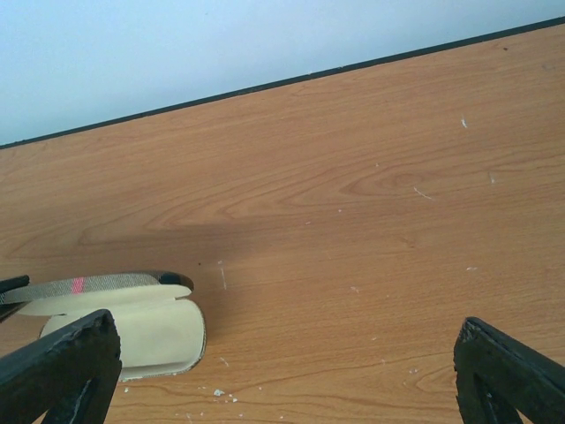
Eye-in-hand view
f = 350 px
How much distance separates the camera from the spot at pixel (56, 348)? Use cm. The spot at pixel (56, 348) sits about 7.0cm away.
How much distance separates the camera from the spot at pixel (461, 307)? Use cm. The spot at pixel (461, 307) sits about 28.9cm away.
How much distance separates the camera from the spot at pixel (86, 57)? Use cm. The spot at pixel (86, 57) sits about 48.3cm away.
How much distance separates the camera from the spot at pixel (176, 258)? Use cm. The spot at pixel (176, 258) sits about 38.2cm away.
How much distance separates the camera from the spot at pixel (470, 232)? Use cm. The spot at pixel (470, 232) sits about 31.9cm away.
How much distance separates the camera from the spot at pixel (238, 366)? Use cm. The spot at pixel (238, 366) sits about 30.8cm away.
